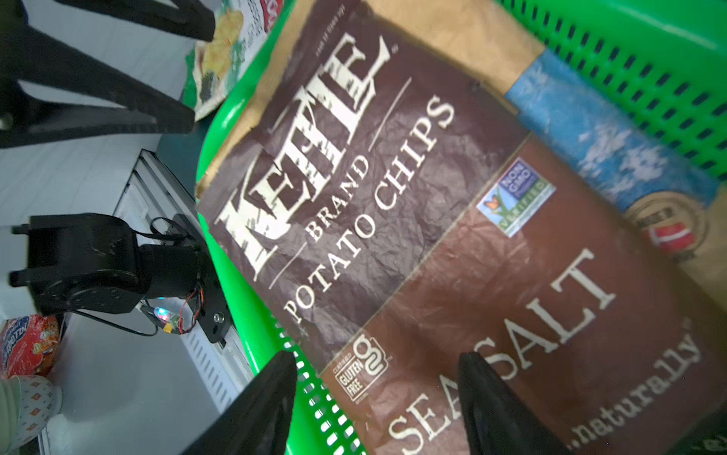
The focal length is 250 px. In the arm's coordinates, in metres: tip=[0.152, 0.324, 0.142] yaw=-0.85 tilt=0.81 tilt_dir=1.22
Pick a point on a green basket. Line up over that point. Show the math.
Green basket: pixel (647, 49)
Spot straight below the gripper: (404, 347)
Offset right in the image ≈ 0.110 m
Offset up in the image ≈ 0.121 m
Image right, in the arm's axes = (cos(yaw), sin(yaw)) = (cos(-0.85), sin(-0.85)) = (0.660, -0.751)
Image up, in the arm's axes = (-sin(yaw), cos(yaw)) = (0.751, 0.660)
Move = offset right * image right + offset up * image up = 0.110 * (0.660, -0.751) + 0.121 * (0.751, 0.660) = (0.163, -0.003) m
Goal = tip + move = (0.152, 0.324) + (0.163, -0.003) = (0.315, 0.321) m
Distance to move = sqrt(0.163^2 + (-0.003)^2) = 0.163 m
Lined up to begin with (within 0.02 m)? 0.163 >= 0.02, so no
